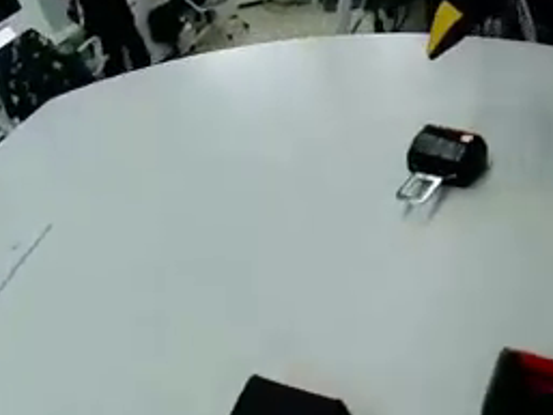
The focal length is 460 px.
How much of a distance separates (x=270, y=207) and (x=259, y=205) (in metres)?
0.011

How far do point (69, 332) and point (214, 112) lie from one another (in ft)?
1.039

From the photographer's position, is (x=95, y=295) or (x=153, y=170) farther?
(x=153, y=170)

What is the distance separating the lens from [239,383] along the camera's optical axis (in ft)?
0.776

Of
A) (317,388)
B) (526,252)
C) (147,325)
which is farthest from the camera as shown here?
(147,325)

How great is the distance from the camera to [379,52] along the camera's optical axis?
0.572m

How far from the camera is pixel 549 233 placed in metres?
0.258

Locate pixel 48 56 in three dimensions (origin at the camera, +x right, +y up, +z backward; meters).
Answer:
(-1.292, 0.978, -2.348)

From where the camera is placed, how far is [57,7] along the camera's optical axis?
11.174 ft

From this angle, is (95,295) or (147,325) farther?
(95,295)

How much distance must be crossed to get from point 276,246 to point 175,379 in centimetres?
11.5

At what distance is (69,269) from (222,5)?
3.926 metres

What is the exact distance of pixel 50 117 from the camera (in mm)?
881

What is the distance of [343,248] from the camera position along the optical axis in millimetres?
296

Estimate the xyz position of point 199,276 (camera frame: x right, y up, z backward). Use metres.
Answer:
(-0.055, -0.047, -0.317)

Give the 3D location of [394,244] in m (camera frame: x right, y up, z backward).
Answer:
(0.075, -0.022, -0.286)

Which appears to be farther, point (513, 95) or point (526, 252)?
point (513, 95)

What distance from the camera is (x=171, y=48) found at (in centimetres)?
359.0

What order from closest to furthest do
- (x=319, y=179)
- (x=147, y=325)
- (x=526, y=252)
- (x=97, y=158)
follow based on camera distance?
(x=526, y=252)
(x=147, y=325)
(x=319, y=179)
(x=97, y=158)

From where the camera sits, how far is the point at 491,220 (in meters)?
0.281

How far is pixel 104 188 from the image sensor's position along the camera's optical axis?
0.487 m

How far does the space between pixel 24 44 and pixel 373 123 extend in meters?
2.659

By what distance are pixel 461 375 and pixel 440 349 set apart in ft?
0.063
